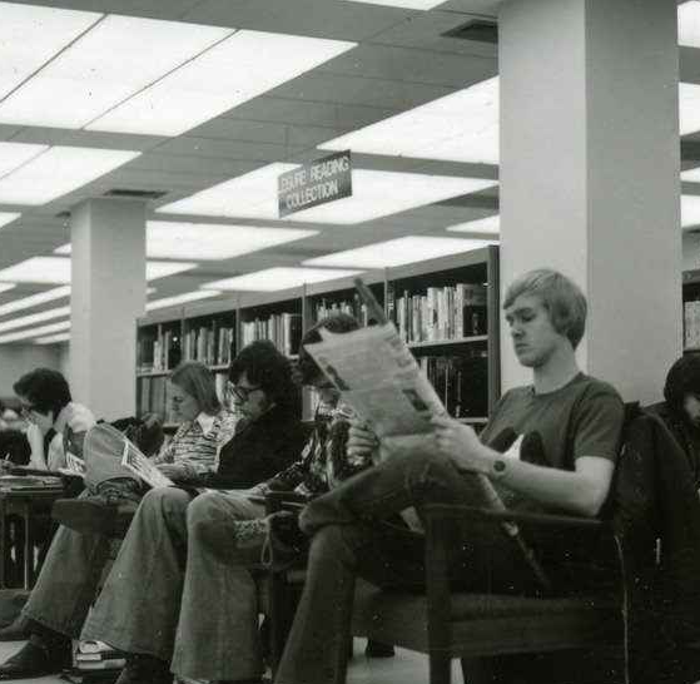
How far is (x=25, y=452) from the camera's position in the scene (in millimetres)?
7274

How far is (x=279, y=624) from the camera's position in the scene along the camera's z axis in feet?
10.3

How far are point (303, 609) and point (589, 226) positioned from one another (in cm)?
271

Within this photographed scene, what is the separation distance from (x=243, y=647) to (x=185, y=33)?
347 cm

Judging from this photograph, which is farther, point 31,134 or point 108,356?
point 108,356

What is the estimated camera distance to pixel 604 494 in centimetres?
251

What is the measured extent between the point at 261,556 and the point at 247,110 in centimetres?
435

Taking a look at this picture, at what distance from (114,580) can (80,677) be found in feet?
1.75

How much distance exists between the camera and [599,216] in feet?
15.9

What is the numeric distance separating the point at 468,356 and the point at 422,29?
1.56 meters

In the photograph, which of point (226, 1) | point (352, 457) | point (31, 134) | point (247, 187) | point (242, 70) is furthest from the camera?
point (247, 187)

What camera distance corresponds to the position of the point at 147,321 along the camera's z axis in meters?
9.02

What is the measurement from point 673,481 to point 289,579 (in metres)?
1.09

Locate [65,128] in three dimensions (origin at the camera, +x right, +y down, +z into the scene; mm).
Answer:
(-1765, -1324, 7294)

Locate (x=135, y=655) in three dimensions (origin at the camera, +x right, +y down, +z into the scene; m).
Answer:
(-0.59, 0.86, 3.18)

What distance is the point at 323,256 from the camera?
13099 millimetres

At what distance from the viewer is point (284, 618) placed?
3.13m

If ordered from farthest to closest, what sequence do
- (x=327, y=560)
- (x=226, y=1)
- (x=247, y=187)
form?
(x=247, y=187)
(x=226, y=1)
(x=327, y=560)

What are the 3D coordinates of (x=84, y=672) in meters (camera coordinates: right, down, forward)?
(-0.82, 1.02, 3.56)

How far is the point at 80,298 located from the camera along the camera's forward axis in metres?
9.93

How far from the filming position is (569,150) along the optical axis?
4.92 metres

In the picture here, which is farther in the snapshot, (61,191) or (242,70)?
(61,191)

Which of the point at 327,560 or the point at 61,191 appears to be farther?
the point at 61,191
